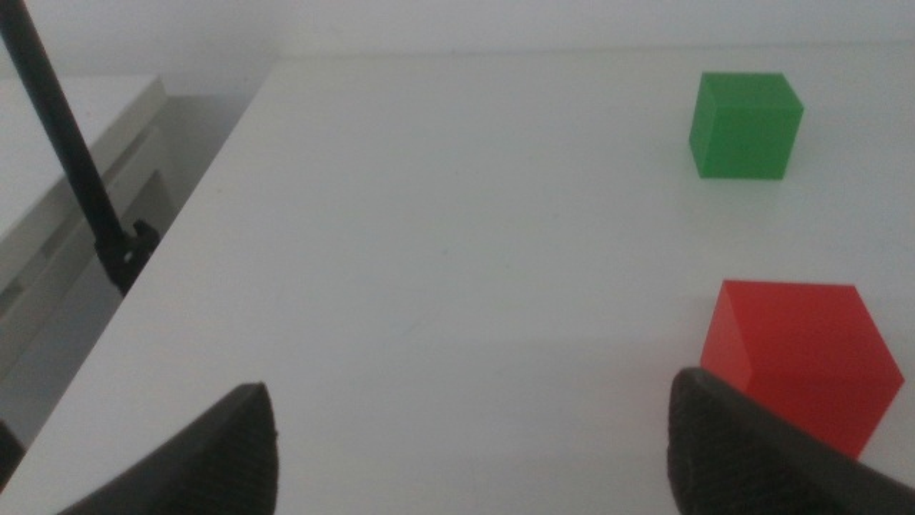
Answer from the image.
(1) Need the left-right offset of the dark rod wrt the fingertips. Use m. Number only. Positive means left.
Solution: 0.219
(2) Relative to my gripper, is the red cube located at column 801, row 362 on the left or the right?
Solution: right
(3) To center the green cube located at column 744, row 123 on the gripper's axis, what sideways and vertical motion is required, in m? Number only. Use signs: + is left and up.
Solution: (-0.168, 0.001)
(4) Still short of the green cube located at column 744, row 123 after the jaws advance 0.69 m straight ahead? (Y/N)
Solution: N
